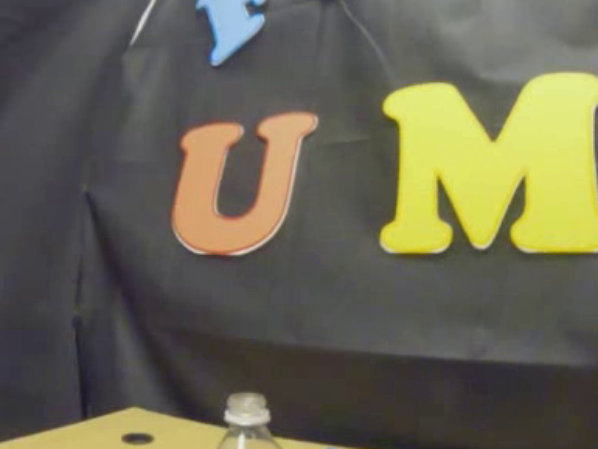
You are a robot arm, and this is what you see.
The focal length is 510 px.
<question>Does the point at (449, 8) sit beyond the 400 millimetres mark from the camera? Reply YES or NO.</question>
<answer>YES</answer>
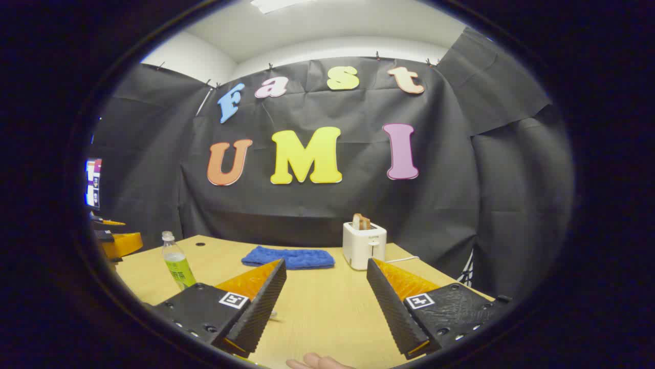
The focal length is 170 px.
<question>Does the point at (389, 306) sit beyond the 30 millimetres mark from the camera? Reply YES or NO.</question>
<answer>YES</answer>
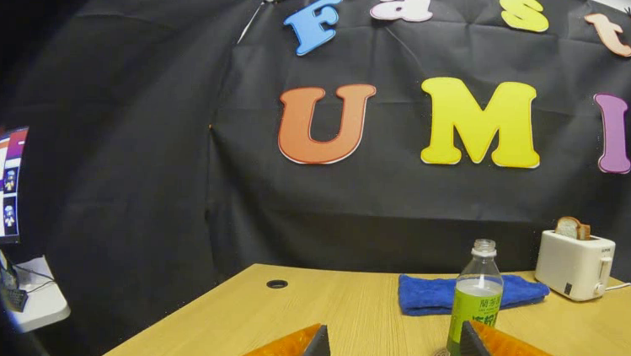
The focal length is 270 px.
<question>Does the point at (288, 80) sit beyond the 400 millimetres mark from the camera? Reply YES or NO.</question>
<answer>YES</answer>
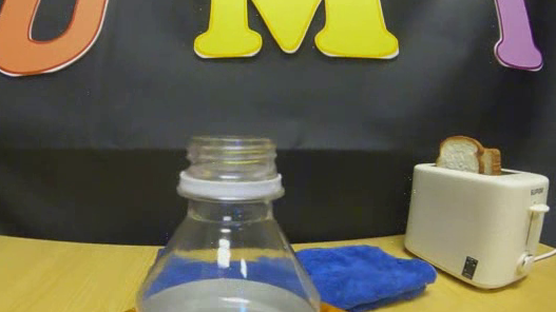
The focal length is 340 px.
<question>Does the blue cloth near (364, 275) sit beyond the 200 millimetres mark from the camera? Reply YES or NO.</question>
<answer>YES</answer>
